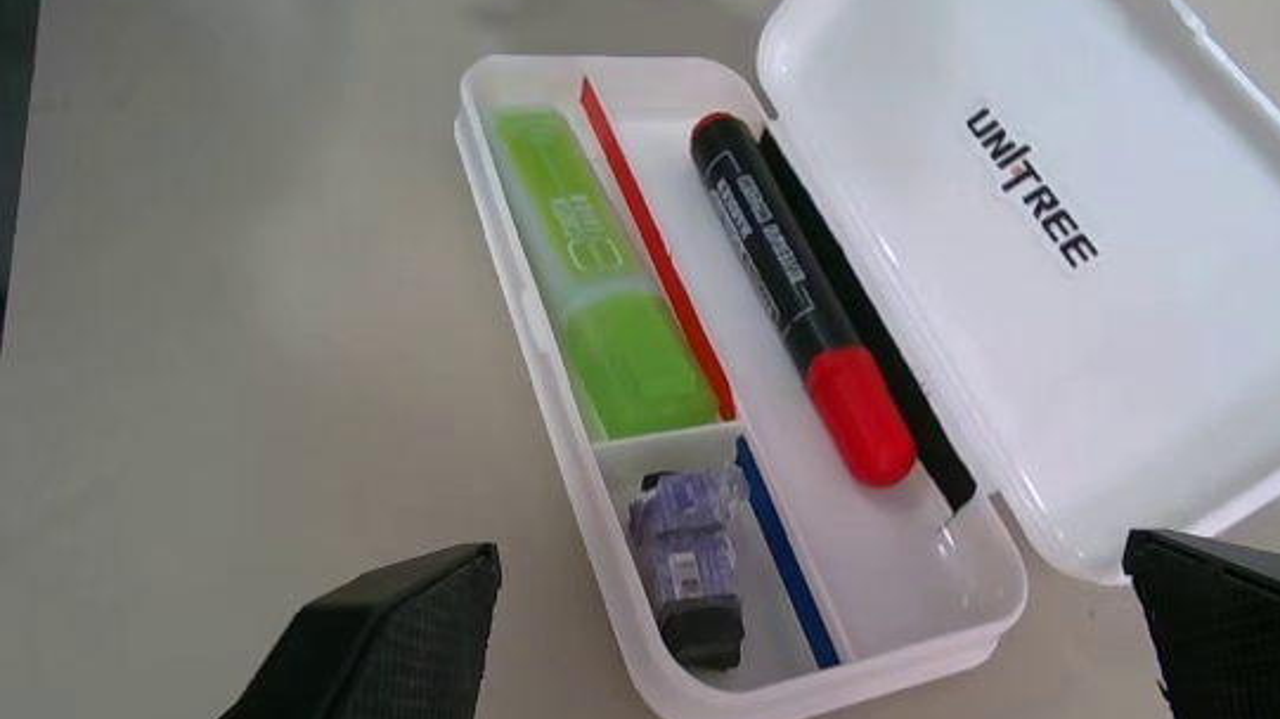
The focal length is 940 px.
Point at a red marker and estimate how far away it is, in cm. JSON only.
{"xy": [838, 370], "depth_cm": 22.6}
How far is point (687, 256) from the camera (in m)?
0.260
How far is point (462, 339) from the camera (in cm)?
22.8
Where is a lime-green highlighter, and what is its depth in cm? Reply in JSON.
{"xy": [644, 381], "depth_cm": 20.9}
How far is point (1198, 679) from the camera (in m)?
0.088
